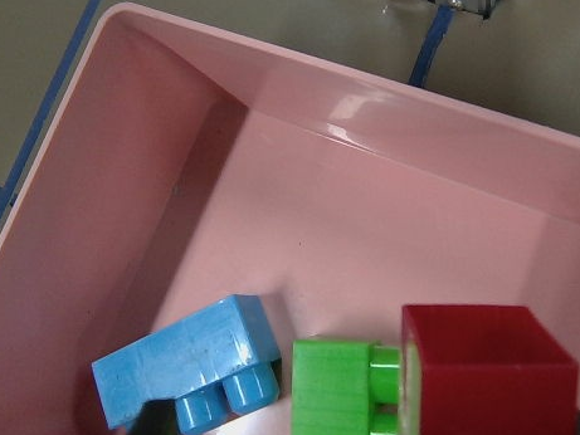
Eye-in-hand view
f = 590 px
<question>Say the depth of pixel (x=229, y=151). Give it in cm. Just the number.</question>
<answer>35.7</answer>
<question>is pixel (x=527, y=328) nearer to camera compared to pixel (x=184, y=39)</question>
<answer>Yep.</answer>
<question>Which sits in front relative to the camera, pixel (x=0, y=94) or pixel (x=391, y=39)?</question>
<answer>pixel (x=391, y=39)</answer>
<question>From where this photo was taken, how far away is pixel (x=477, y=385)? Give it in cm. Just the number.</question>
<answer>13.1</answer>
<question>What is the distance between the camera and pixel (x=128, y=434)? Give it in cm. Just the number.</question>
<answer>12.9</answer>
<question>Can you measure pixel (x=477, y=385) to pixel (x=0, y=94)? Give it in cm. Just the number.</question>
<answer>41.9</answer>
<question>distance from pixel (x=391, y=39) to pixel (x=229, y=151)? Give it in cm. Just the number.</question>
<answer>11.7</answer>
